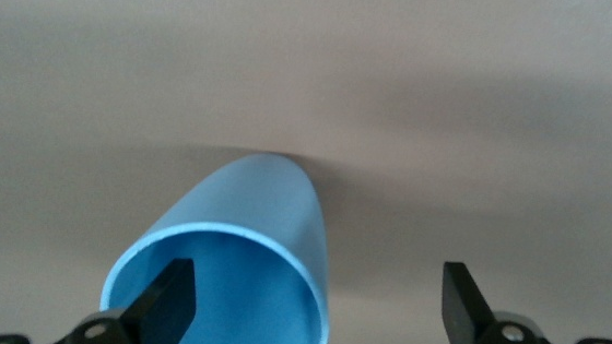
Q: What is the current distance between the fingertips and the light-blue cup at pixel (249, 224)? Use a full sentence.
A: The gap between the jaw tips and the light-blue cup at pixel (249, 224) is about 3.8 centimeters.
